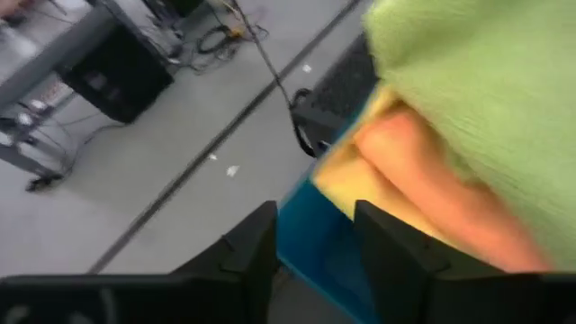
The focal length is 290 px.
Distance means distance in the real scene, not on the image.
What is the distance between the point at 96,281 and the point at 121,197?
1581mm

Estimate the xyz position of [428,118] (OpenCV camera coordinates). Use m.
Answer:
(0.063, -0.021, 0.132)

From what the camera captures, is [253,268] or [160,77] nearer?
[253,268]

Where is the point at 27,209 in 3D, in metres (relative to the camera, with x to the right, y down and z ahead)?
(-1.485, 0.250, 1.626)

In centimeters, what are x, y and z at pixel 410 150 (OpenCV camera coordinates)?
(5.6, -0.7, 13.5)

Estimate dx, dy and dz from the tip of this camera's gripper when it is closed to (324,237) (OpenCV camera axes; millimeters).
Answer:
(12, 28, 81)

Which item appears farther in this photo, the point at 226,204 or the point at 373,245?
the point at 226,204

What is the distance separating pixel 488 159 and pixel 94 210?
1682mm

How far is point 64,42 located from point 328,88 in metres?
1.538

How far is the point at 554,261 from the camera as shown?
0.103 m

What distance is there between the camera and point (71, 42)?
142.7 cm

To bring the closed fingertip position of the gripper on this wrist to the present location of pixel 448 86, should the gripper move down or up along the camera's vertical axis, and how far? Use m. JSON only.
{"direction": "up", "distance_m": 0.054}

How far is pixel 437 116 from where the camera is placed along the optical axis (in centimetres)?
12.8

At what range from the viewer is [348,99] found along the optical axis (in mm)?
589

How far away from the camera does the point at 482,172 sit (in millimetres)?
113

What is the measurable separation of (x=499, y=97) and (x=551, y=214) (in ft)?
0.161

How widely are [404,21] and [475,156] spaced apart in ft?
0.231

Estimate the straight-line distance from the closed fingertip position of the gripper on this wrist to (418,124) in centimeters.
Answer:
7.1

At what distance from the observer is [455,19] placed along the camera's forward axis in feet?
0.437

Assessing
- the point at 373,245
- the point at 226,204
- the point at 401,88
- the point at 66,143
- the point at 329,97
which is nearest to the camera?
the point at 373,245

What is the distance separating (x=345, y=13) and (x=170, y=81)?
1072 mm

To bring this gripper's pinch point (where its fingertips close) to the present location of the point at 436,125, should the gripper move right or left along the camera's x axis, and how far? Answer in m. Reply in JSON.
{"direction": "right", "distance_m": 0.055}

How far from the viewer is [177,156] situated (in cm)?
141.3

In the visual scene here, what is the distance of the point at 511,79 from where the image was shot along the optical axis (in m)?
0.120

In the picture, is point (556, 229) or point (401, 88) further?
point (401, 88)

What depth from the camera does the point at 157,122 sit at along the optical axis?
162.0 cm

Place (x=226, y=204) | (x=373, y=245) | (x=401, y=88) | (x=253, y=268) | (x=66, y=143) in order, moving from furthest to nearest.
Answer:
(x=66, y=143)
(x=226, y=204)
(x=401, y=88)
(x=373, y=245)
(x=253, y=268)
